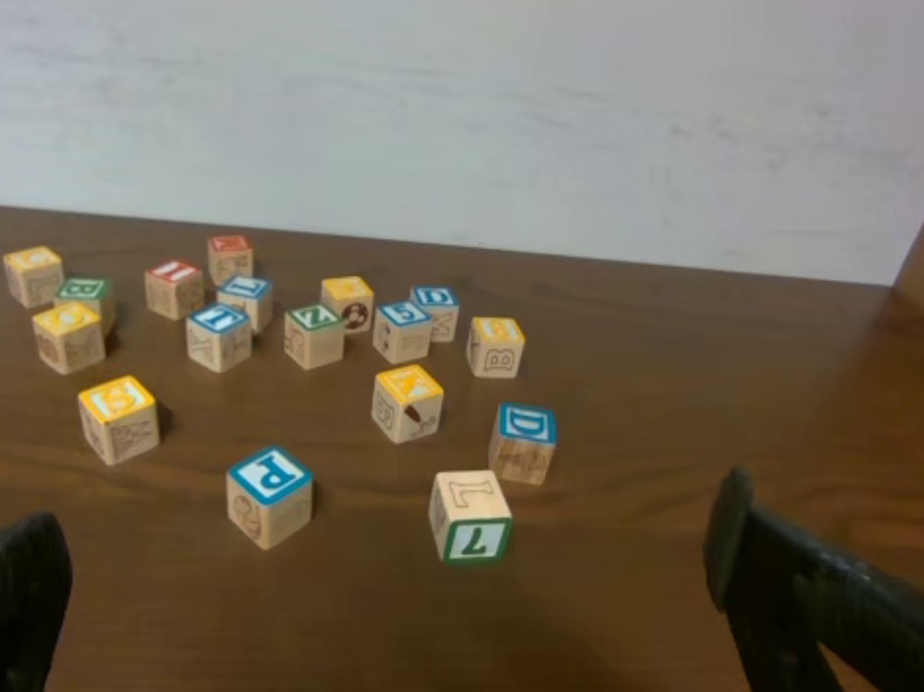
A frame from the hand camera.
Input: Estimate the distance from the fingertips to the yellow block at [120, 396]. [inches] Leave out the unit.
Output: 10.8
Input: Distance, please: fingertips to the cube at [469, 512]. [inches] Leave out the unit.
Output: 8.0
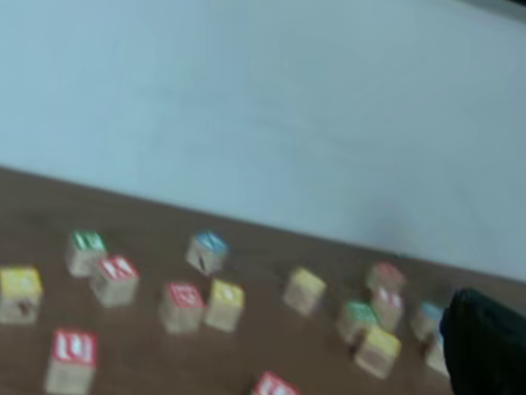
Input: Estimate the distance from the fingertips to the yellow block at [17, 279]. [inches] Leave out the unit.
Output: 14.0
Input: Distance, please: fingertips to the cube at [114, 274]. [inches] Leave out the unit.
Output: 14.9
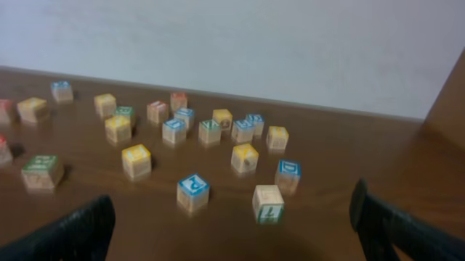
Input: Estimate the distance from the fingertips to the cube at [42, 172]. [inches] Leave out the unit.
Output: 11.4
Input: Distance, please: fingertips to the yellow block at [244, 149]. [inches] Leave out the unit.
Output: 10.7
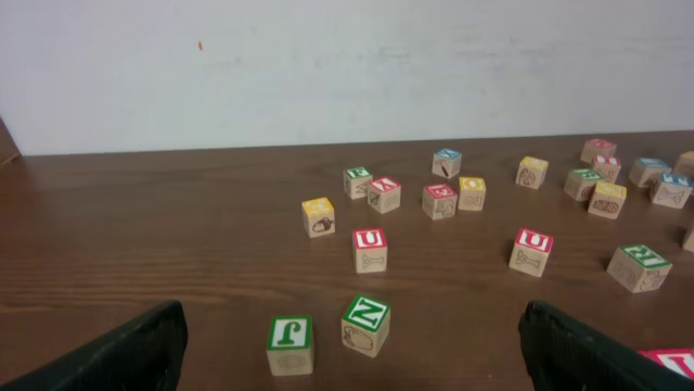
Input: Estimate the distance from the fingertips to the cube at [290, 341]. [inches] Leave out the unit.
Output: 6.7
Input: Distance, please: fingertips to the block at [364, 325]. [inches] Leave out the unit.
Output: 6.8
